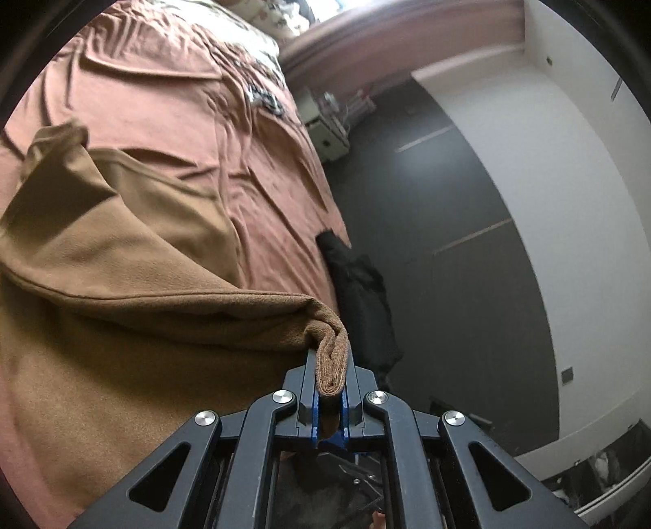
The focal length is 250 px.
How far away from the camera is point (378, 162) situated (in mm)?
1450

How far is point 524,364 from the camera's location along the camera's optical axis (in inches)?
39.64

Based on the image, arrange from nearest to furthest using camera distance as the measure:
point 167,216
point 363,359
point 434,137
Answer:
point 167,216
point 363,359
point 434,137

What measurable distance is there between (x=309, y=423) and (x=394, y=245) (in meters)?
1.401

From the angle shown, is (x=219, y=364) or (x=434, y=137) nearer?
(x=219, y=364)

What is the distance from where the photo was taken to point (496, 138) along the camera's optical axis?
1.060 meters

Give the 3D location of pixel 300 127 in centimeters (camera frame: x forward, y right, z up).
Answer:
(60.9, -7.6, 44.0)

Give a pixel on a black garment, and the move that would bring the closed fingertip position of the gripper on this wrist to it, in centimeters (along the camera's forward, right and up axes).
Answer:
(358, 293), offset (40.6, 6.7, 1.1)

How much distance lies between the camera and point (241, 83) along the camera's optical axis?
429 mm

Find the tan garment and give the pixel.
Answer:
(122, 261)

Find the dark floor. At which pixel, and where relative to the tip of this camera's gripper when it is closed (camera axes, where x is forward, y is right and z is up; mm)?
(448, 195), offset (1112, 687, 527)

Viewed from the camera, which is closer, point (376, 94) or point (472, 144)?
point (472, 144)

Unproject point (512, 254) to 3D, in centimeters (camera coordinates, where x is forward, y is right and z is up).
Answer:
(106.9, 99.8, 15.0)

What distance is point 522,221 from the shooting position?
103.5cm

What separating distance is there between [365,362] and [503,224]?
3.884 feet

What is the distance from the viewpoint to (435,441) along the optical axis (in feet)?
0.202

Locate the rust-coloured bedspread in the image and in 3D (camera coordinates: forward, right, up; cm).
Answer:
(183, 102), at (29.9, -25.4, 31.8)

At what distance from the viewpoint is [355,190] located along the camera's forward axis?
4.983ft

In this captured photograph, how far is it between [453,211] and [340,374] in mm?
1401

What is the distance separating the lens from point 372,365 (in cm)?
47.1

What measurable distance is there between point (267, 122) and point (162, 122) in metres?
0.283
